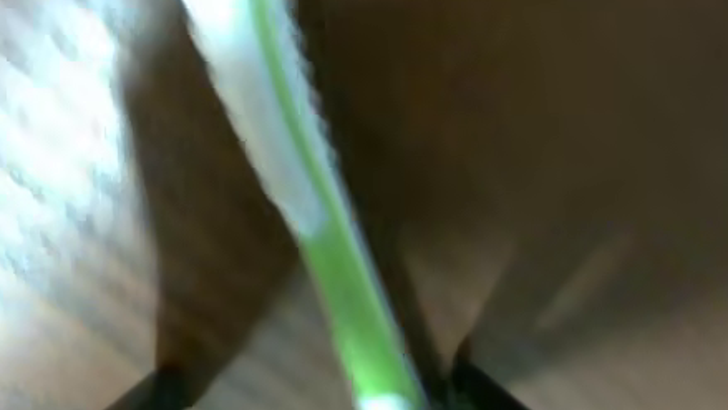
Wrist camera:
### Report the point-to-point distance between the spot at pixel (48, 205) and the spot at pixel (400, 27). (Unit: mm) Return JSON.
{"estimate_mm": 52}

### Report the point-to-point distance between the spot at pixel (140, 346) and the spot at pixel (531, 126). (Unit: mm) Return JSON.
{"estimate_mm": 68}

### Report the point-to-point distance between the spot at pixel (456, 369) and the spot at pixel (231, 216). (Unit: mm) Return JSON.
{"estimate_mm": 46}

